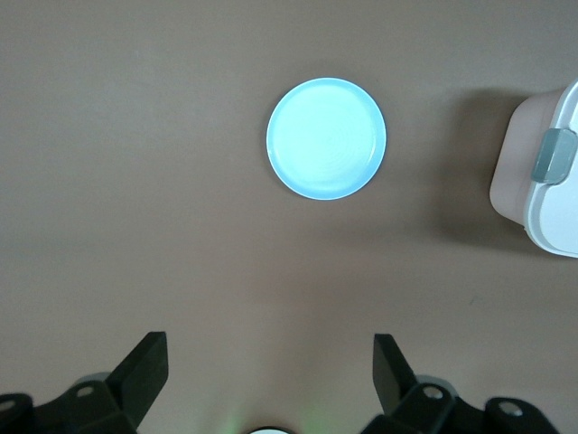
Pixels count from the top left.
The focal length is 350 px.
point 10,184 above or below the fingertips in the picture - Above
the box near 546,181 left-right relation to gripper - Right
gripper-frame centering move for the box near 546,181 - 32 cm to the right and 9 cm up
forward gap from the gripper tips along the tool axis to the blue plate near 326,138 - 41 cm
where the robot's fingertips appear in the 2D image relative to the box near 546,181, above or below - Below
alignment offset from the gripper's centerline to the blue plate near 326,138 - 6 cm to the right and 16 cm up
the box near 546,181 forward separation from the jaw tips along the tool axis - 27 cm
